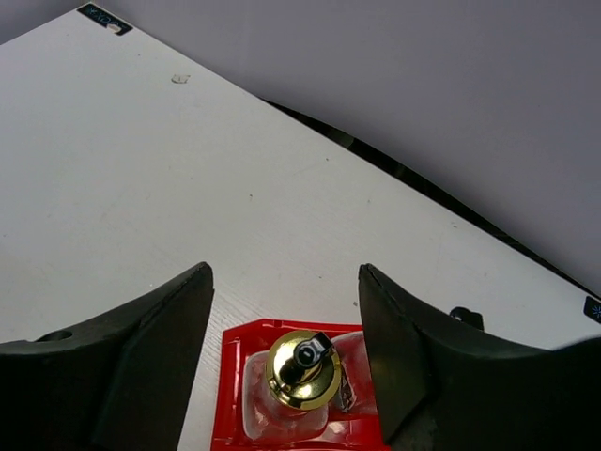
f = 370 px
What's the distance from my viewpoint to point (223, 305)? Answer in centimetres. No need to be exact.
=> 44cm.
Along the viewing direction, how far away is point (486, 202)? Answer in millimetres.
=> 558mm.
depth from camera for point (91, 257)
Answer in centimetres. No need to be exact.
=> 45cm.
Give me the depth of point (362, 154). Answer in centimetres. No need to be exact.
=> 62cm.
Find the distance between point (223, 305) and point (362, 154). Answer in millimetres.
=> 341mm.
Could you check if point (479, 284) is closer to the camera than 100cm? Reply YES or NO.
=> YES.
